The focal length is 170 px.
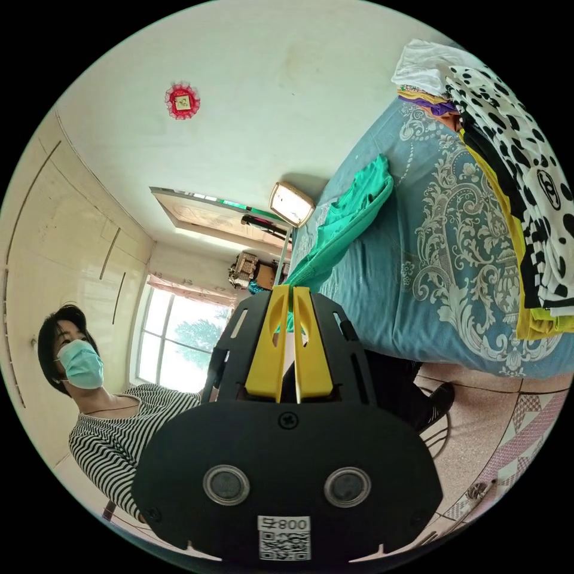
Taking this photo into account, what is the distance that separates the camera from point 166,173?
116.3 centimetres

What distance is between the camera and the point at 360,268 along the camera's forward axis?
1.743 ft

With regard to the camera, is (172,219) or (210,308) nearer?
(172,219)

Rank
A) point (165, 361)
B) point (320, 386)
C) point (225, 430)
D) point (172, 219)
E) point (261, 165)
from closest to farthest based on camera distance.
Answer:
1. point (225, 430)
2. point (320, 386)
3. point (261, 165)
4. point (172, 219)
5. point (165, 361)

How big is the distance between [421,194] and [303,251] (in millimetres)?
1019

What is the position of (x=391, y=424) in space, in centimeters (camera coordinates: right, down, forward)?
(3.6, 4.6, 4.0)

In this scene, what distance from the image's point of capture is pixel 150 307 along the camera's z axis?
3.33 meters

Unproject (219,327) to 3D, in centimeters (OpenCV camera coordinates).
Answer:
(-160.8, 85.0, 363.0)

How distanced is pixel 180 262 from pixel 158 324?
1657 mm

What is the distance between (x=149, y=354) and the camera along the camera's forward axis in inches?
125.25

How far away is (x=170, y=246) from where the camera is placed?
3.31m

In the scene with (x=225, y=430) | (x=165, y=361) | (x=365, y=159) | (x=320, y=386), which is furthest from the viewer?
(x=165, y=361)

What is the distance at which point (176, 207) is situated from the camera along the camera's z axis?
6.007 feet

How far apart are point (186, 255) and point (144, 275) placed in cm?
120.3

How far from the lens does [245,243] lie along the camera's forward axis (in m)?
2.65

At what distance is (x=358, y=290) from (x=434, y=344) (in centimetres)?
30.3

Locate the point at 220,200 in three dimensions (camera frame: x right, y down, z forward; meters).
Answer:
(-0.751, -0.998, 1.598)

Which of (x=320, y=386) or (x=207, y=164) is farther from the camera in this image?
(x=207, y=164)

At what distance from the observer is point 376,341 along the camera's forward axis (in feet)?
1.25

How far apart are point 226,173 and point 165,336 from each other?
391.7 centimetres

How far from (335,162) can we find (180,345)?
4424mm

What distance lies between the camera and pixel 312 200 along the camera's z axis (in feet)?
4.03

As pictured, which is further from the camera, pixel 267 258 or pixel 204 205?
pixel 267 258
